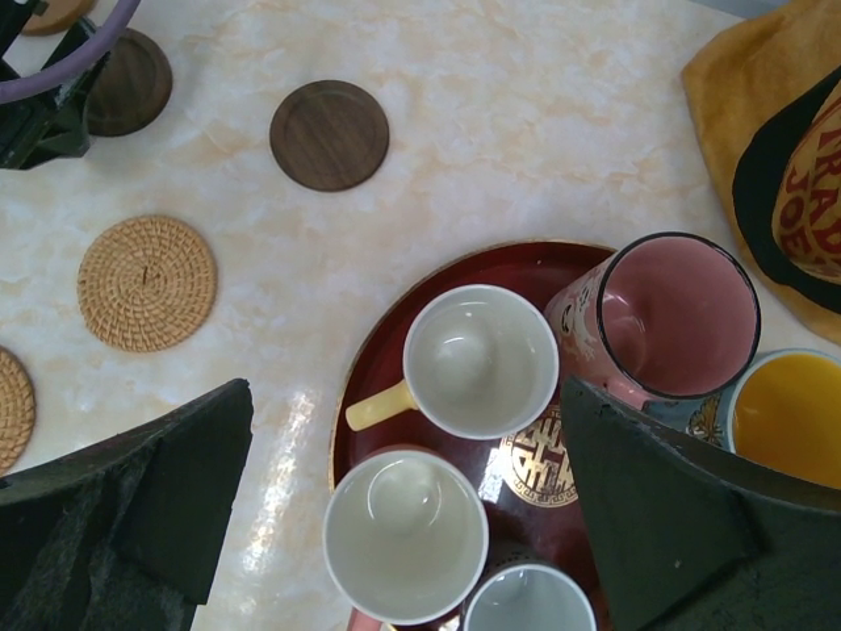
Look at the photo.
Q: How wide does the round wooden coaster at (329, 134) measure?
A: ~0.090 m
Q: To grasp the woven coaster at (147, 275), what opening width is needed?
A: ~0.099 m
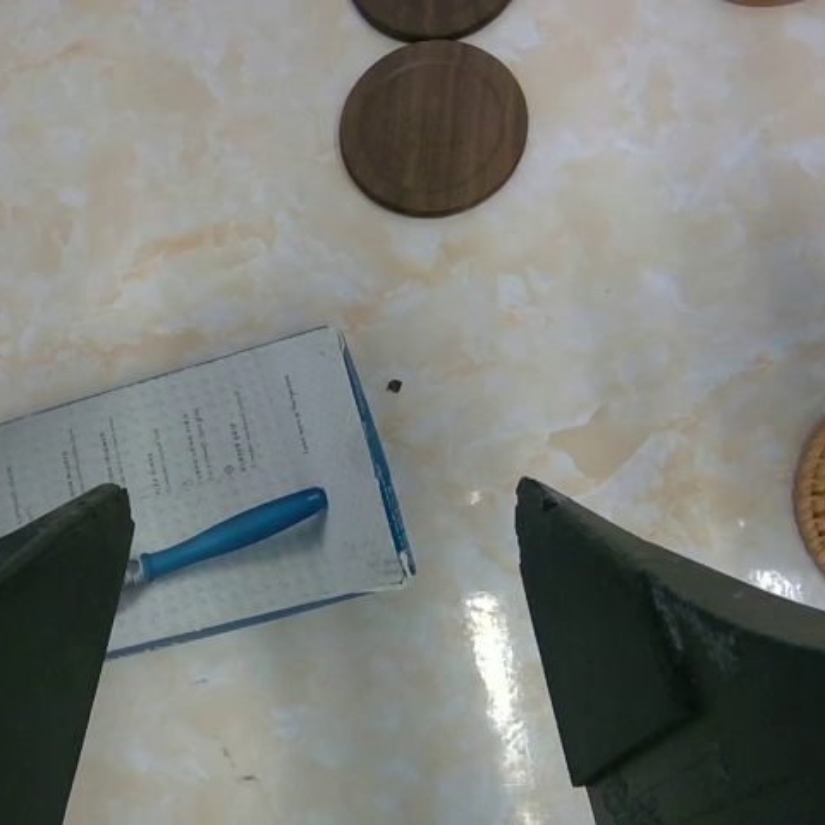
Q: How wide does the dark brown round coaster at (433, 121) measure?
A: ~0.089 m
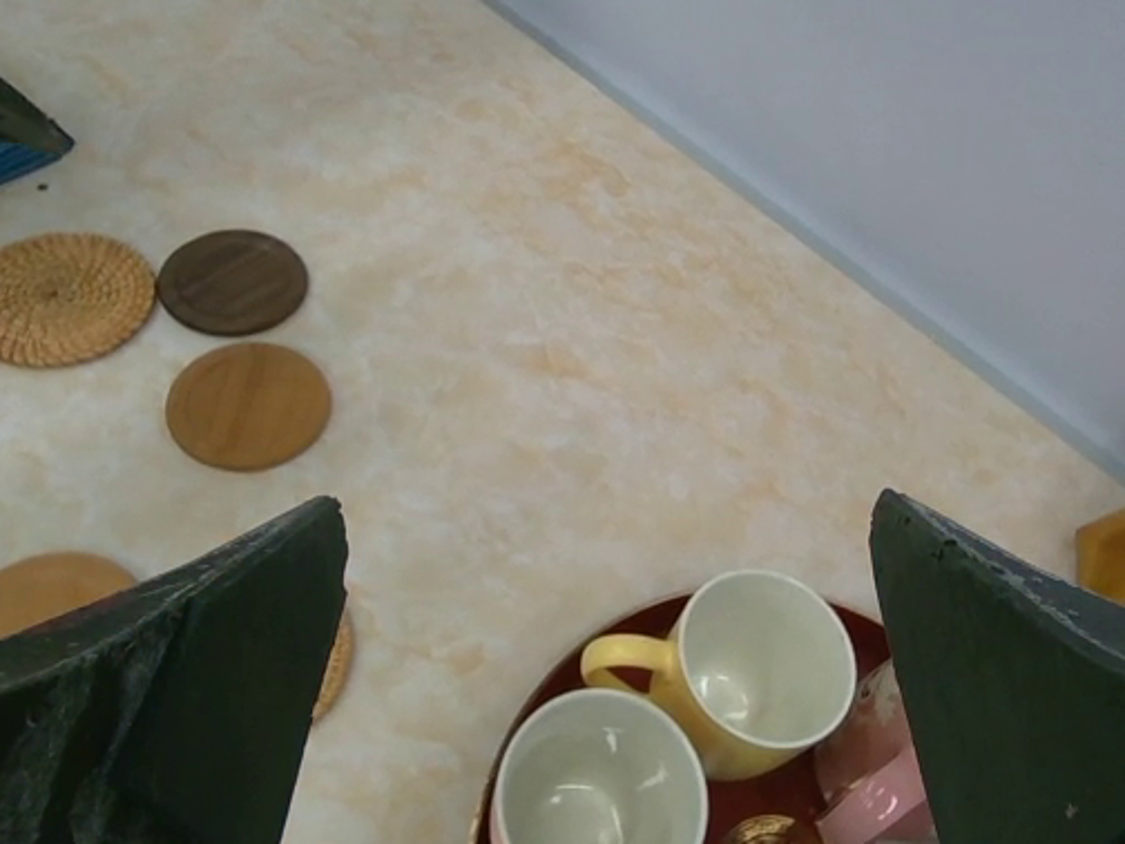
Q: How wide does the dark coaster at (228, 282) measure?
A: ~0.089 m
